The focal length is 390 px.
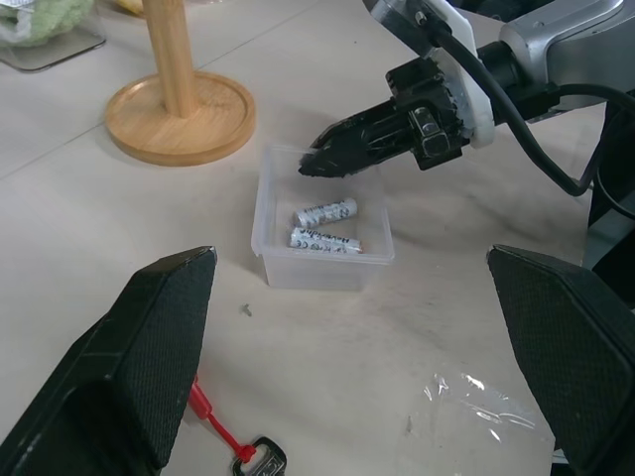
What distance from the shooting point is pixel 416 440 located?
0.203 metres

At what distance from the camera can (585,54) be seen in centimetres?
21.0

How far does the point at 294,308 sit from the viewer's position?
0.800ft

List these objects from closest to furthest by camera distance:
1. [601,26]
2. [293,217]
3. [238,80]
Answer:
[601,26] < [293,217] < [238,80]

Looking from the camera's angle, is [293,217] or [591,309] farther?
[293,217]

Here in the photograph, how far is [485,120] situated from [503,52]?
0.045m

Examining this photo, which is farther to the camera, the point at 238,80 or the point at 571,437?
the point at 238,80

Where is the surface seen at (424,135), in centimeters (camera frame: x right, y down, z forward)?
(6.0, -5.9, 22.1)

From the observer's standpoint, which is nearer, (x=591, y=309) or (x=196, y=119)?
(x=591, y=309)

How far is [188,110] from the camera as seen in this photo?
0.339 m

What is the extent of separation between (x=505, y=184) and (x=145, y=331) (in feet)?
1.107

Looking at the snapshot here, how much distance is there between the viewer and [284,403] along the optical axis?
207mm

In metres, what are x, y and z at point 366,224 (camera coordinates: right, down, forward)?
(0.035, -0.011, 0.282)

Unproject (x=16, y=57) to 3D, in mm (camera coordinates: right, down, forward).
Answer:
(-306, -186, 391)

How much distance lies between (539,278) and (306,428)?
159 mm

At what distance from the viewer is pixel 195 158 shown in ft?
1.035

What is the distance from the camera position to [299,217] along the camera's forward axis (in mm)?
285

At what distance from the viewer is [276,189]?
0.302 metres

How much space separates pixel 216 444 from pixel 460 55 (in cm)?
23.1

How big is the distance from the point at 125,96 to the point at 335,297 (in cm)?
27.5

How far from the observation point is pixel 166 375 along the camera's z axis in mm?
70

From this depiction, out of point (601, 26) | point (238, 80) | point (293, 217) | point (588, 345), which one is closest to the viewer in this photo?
point (588, 345)

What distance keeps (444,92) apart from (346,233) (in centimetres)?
11.4
